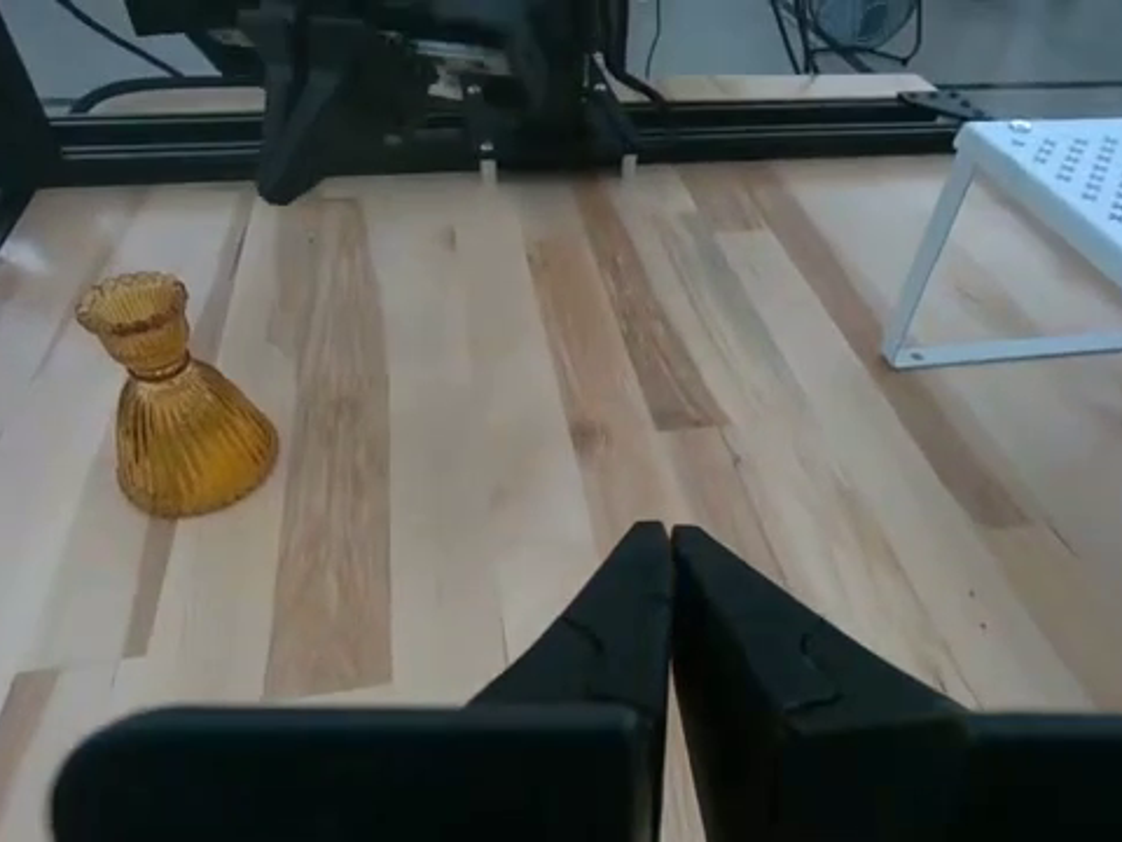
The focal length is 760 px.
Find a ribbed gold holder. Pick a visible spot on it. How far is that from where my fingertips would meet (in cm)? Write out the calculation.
Where the fingertips would meet: pixel (675, 558), depth: about 10.9 cm
Ribbed gold holder: pixel (199, 440), depth: about 31.7 cm
Ahead = object depth - fingertip depth = 31.7 - 10.9 = 20.8 cm
Right of the fingertips: about -17.9 cm
Down from the fingertips: about -1.4 cm
Straight-line distance = sqrt(ahead^2 + right^2 + down^2) = sqrt(20.8^2 + (-17.9)^2 + (-1.4)^2) = 27.5 cm
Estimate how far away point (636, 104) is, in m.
0.617
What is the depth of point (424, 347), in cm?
41.3
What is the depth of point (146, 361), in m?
0.293
